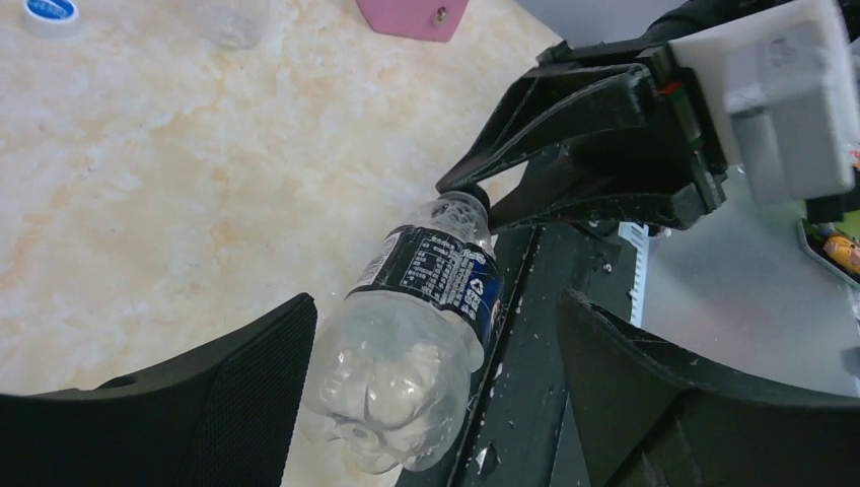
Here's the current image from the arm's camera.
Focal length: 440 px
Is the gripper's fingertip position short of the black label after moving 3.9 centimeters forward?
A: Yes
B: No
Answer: B: No
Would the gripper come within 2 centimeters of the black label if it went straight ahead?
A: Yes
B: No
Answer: A: Yes
